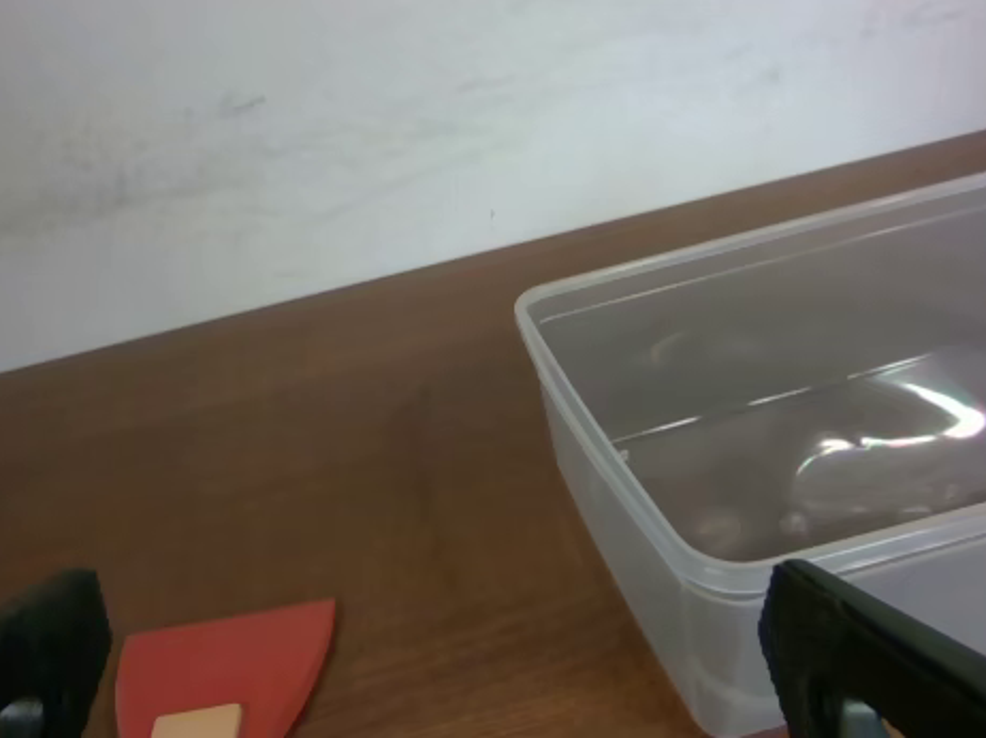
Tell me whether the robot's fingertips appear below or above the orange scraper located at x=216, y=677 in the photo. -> above
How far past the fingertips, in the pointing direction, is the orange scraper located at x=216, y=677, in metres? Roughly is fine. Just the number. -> 0.13
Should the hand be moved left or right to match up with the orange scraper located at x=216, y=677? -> left
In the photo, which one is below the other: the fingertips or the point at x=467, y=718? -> the point at x=467, y=718
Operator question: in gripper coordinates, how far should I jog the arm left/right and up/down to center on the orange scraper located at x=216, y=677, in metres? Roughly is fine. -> left: 0.09; down: 0.17
